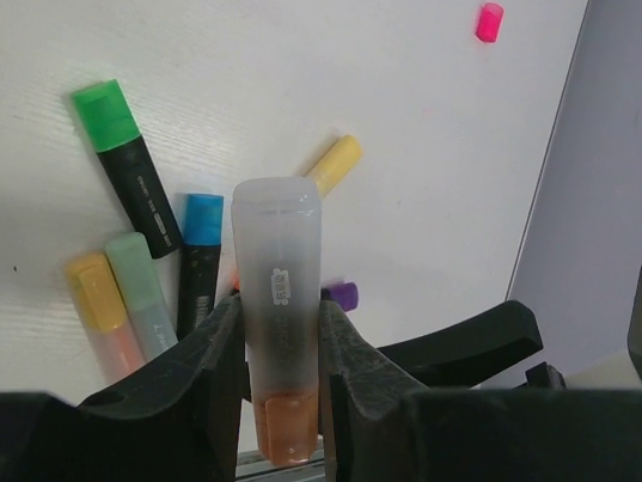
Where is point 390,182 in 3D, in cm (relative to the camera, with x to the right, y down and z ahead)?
(6.4, -5.4, 44.0)

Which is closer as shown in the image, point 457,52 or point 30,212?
point 30,212

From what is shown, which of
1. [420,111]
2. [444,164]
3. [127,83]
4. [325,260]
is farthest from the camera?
[444,164]

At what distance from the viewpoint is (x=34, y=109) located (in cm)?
23.5

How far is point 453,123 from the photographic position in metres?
0.49

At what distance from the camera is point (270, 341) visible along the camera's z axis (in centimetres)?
14.0

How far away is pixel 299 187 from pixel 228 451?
0.223 feet

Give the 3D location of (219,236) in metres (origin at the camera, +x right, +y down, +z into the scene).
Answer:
(-0.068, -0.003, 0.311)

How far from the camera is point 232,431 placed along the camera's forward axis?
0.11 metres

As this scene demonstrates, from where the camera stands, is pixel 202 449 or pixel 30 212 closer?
pixel 202 449

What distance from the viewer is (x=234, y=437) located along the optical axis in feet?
0.38

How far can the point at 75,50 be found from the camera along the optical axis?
0.797 feet

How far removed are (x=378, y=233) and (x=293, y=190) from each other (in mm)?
322

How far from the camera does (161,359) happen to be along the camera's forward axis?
0.09m

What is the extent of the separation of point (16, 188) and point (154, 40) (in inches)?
4.48

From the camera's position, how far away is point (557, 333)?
0.67 metres

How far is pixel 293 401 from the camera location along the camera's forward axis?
154 millimetres

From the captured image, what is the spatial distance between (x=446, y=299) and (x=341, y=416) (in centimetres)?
50.8

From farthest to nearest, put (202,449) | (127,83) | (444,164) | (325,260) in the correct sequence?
(444,164) → (325,260) → (127,83) → (202,449)

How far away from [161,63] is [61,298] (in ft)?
0.49

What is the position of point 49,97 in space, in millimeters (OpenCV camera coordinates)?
(-141, -75, 238)

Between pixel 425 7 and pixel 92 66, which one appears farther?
pixel 425 7

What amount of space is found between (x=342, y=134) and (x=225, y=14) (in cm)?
13.1
